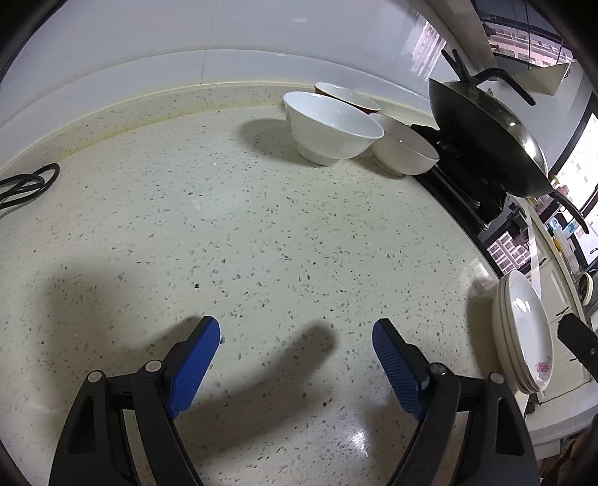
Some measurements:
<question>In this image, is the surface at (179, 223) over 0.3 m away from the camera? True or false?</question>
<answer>false</answer>
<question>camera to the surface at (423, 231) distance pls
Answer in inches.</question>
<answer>Approximately 8.9 in.</answer>
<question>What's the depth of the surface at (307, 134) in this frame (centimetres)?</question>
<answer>Somewhere near 19.3 cm.</answer>
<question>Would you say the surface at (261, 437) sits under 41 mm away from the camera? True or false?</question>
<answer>false</answer>
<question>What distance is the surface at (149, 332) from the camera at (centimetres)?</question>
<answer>Around 10.8 cm.</answer>
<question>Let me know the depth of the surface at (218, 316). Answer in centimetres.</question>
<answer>12.6 cm from the camera.</answer>
